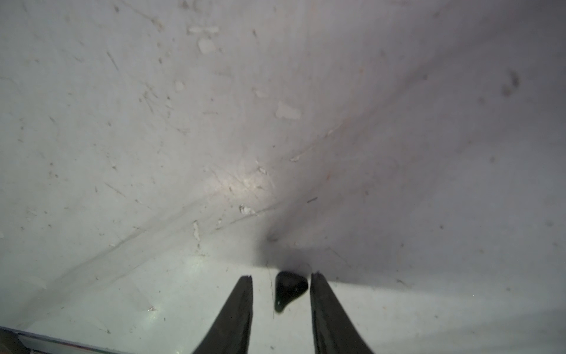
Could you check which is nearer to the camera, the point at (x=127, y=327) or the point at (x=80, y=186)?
the point at (x=80, y=186)

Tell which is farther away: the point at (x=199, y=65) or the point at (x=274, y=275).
the point at (x=274, y=275)

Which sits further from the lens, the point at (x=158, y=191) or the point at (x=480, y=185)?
the point at (x=158, y=191)

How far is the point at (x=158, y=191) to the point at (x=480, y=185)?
about 13.6 cm

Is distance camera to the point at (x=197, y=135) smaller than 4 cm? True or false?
false

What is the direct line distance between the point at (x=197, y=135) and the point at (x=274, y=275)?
about 7.8 cm

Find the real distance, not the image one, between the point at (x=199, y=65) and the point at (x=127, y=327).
about 20.1 cm

